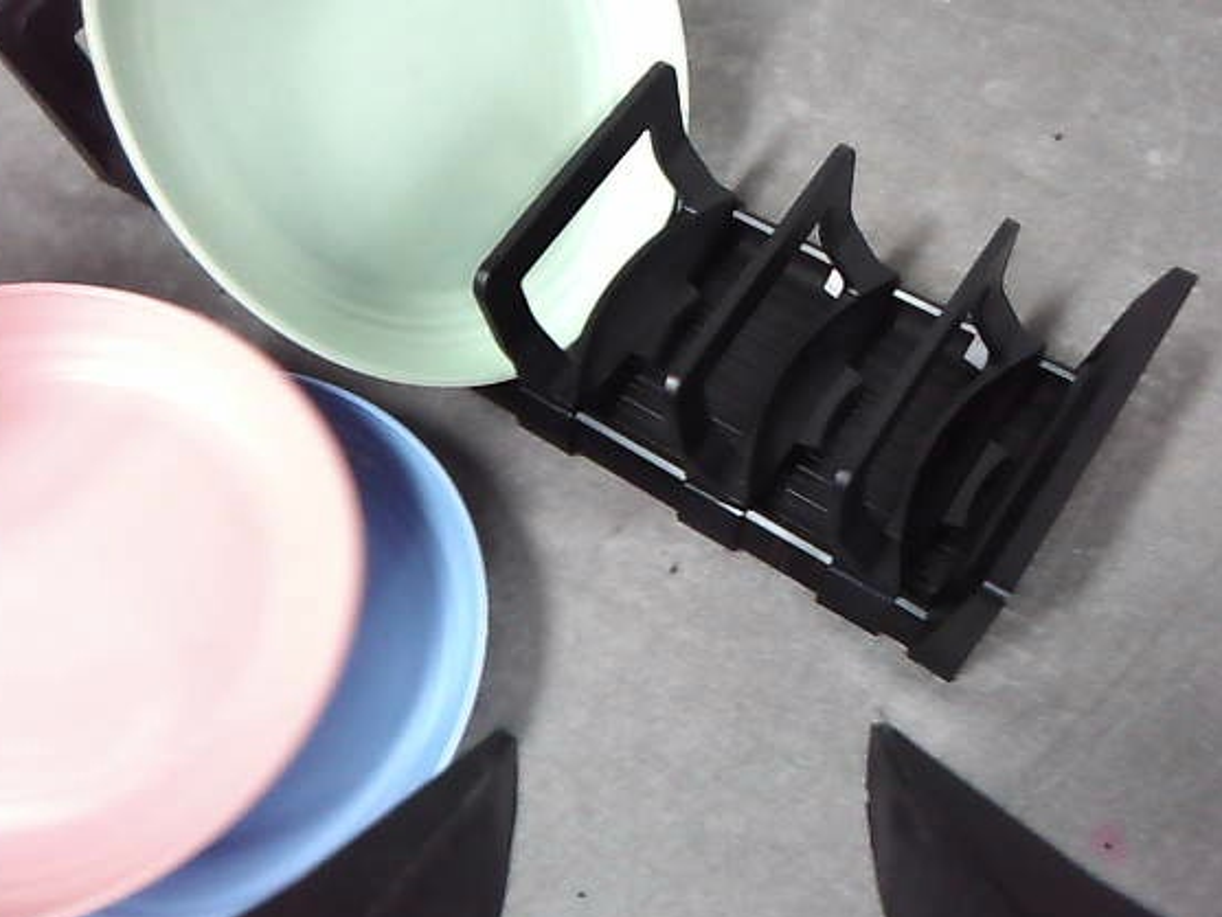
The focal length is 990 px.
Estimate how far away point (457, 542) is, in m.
0.32
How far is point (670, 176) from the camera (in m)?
0.35
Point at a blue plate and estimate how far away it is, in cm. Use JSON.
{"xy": [389, 733], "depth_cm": 31.6}
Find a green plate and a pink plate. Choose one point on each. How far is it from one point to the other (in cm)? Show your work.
Green plate: pixel (341, 152), depth ~ 31.2 cm
Pink plate: pixel (170, 514), depth ~ 33.1 cm
Gap across the image ~ 13.0 cm
Depth gap = 33.1 - 31.2 = 1.9 cm
Distance = sqrt(gap across the image**2 + depth gap**2) = sqrt(13.0**2 + 1.9**2) = 13.1 cm
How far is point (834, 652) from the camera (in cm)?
32.6
